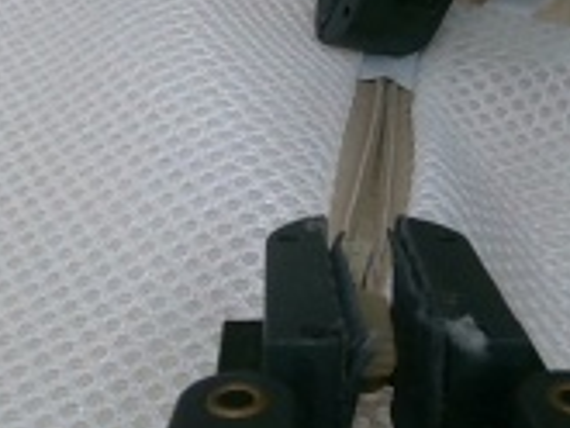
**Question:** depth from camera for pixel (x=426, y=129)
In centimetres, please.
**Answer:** 17 centimeters

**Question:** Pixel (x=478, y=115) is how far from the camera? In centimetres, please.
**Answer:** 17 centimeters

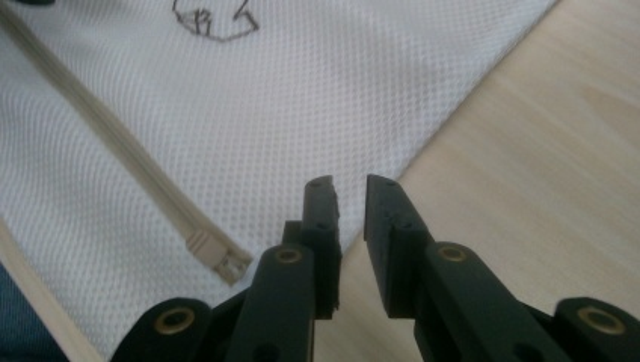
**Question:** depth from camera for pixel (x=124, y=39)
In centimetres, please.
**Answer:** 19 centimeters

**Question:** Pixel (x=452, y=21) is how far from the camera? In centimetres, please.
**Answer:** 17 centimeters

